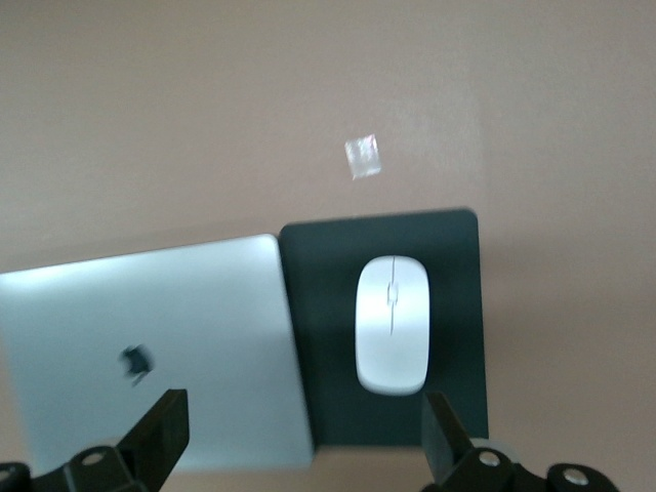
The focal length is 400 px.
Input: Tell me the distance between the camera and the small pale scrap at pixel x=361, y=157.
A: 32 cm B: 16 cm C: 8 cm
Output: A: 32 cm
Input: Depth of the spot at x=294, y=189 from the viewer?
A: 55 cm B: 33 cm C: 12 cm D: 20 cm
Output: B: 33 cm
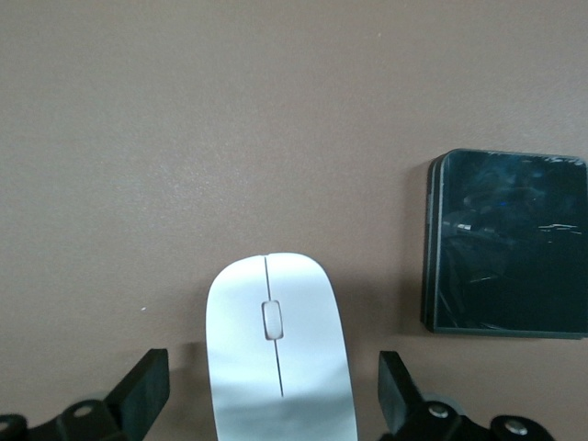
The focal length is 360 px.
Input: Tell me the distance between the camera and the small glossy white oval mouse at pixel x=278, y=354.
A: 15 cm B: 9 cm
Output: A: 15 cm
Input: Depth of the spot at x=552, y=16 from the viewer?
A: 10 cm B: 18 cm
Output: B: 18 cm
